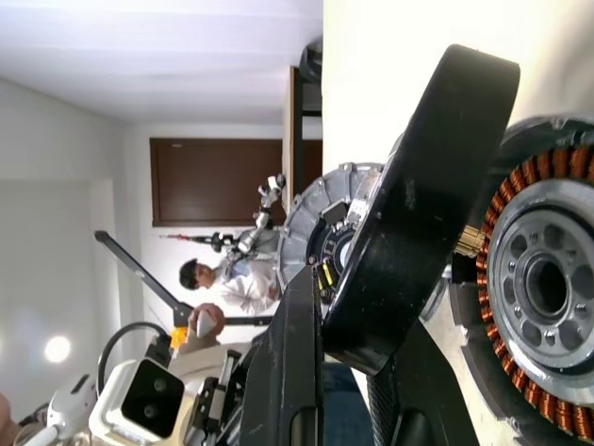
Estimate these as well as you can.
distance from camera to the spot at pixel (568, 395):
10.5cm.
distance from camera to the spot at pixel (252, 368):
6.9cm.
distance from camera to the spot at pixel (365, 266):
6.3cm.
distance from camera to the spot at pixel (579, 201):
10.1cm.
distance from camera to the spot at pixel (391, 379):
6.5cm.
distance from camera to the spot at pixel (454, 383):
6.6cm.
